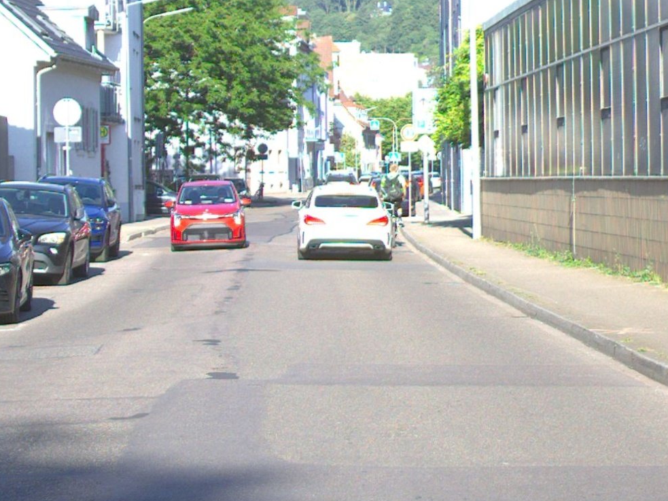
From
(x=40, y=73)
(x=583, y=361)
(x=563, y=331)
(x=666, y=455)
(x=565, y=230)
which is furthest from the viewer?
(x=40, y=73)

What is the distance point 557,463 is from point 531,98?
33730 millimetres

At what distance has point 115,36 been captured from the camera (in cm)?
6907

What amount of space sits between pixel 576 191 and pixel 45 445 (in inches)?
1007

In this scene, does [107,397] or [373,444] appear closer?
[373,444]

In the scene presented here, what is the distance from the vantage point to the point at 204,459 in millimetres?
12896

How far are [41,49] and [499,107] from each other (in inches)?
464

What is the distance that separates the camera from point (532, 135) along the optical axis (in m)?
46.3

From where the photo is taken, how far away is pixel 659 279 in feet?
99.1

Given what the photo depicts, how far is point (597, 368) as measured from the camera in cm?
1991

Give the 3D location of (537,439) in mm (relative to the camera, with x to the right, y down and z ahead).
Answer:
(1246, 1150, 14253)

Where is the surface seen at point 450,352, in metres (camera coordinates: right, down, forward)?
(1.07, 0.93, 21.53)

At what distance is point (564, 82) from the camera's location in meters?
41.3

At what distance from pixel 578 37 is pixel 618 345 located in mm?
18563

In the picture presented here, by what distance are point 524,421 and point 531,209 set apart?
30347mm

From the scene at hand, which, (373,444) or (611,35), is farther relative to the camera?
(611,35)

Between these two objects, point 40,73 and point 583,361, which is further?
point 40,73

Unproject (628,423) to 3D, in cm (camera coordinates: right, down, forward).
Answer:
(192, 112, 1517)

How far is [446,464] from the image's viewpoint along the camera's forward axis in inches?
510

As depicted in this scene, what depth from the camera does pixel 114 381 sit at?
1842cm

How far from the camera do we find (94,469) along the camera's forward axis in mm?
12661

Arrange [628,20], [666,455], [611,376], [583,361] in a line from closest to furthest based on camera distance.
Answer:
[666,455] → [611,376] → [583,361] → [628,20]

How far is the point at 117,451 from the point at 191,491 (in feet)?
7.15
